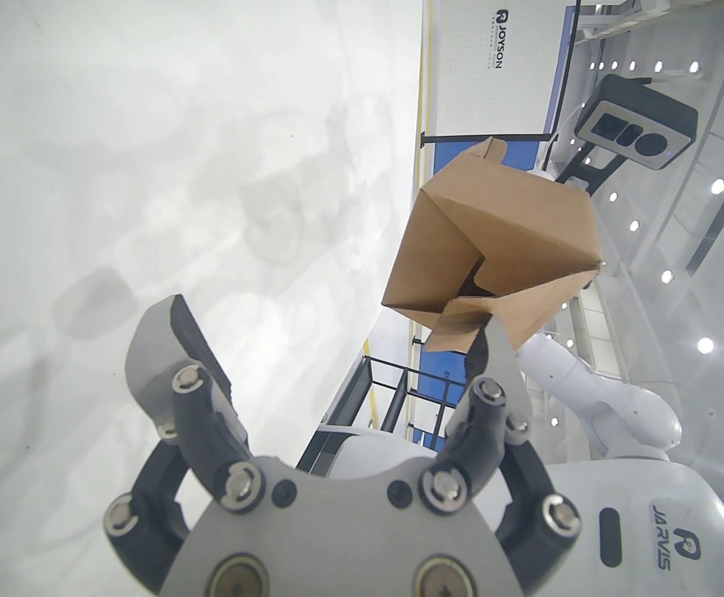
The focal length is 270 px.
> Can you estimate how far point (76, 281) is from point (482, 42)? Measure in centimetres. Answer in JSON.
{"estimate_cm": 302.4}
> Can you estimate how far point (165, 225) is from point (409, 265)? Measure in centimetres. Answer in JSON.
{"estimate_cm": 13.9}
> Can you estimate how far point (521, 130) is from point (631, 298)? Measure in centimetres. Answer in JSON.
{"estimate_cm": 411.1}
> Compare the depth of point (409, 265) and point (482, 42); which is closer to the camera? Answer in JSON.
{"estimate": "point (409, 265)"}
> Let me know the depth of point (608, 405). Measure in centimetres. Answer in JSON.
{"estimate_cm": 46.9}
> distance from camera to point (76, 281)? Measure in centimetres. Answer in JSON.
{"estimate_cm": 11.5}
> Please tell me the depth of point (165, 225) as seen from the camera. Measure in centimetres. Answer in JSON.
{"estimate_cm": 14.7}
